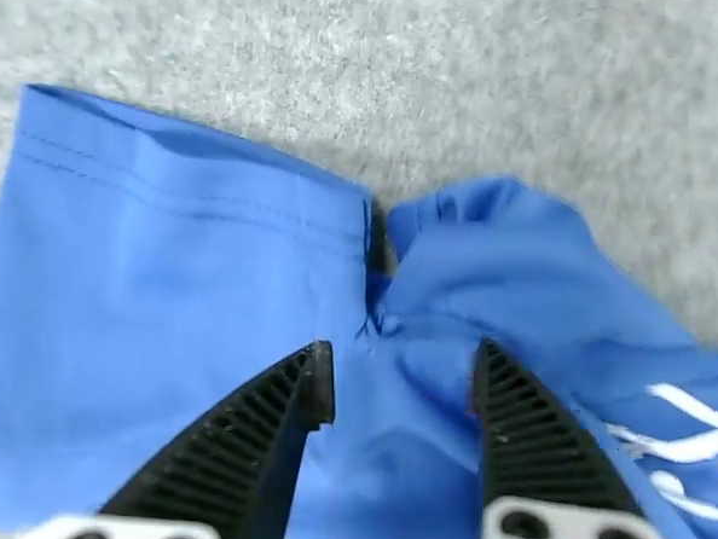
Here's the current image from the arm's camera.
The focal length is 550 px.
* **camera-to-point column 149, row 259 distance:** 166 mm
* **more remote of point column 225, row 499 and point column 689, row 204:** point column 689, row 204
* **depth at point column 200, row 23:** 154 mm
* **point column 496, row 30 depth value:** 158 mm
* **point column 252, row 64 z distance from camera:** 158 mm
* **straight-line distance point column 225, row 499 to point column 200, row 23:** 128 mm
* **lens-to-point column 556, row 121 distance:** 166 mm
